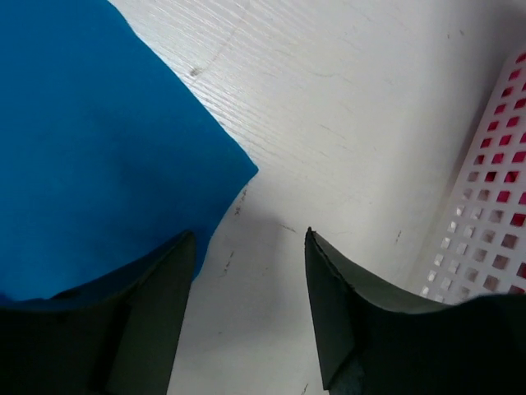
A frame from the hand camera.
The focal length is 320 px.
- Splitting the photo down the middle, which half would be safe to throw away if the part of the blue cloth at <117, 164> is needed, right or left?
- Right
- If someone accidentally deleted half the image and the part of the blue cloth at <117, 164> survived, which half went, right or left?
- Right
